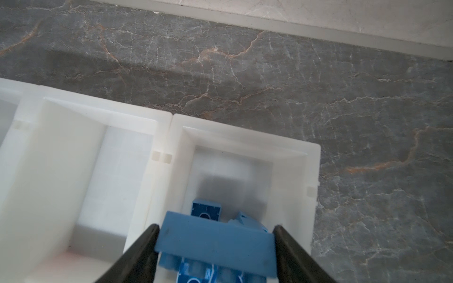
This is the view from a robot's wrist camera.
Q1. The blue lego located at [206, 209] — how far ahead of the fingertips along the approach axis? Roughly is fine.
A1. 6 cm forward.

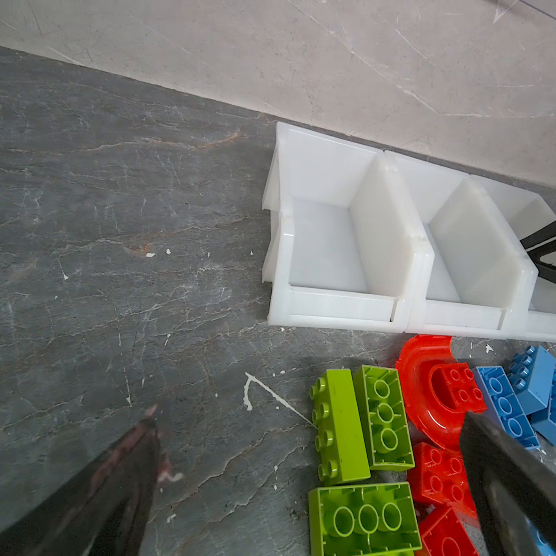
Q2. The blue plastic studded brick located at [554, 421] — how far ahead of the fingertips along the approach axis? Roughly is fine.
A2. 13 cm forward.

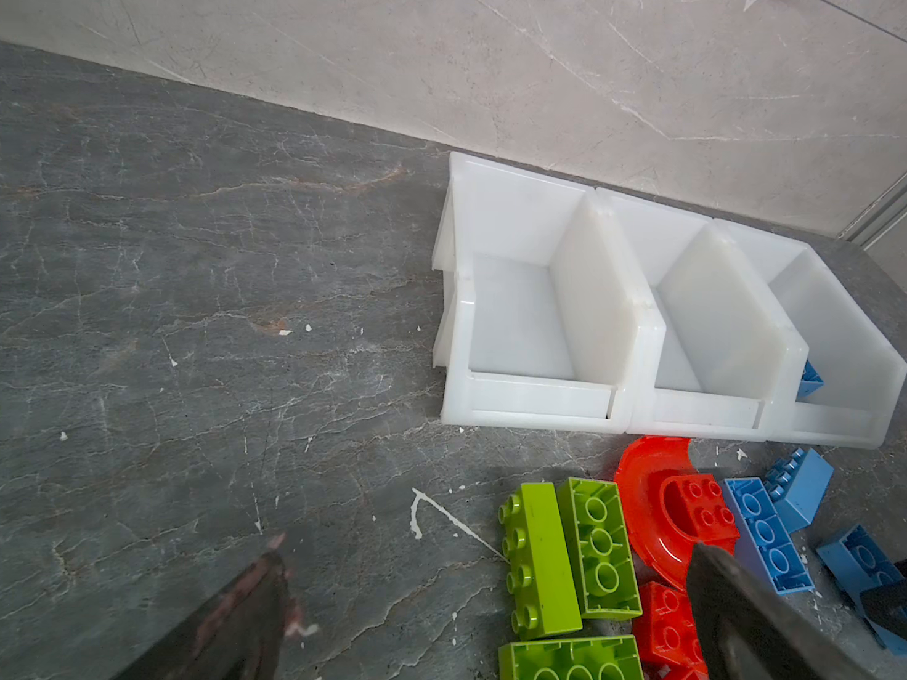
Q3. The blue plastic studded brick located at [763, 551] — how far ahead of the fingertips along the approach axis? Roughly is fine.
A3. 11 cm forward.

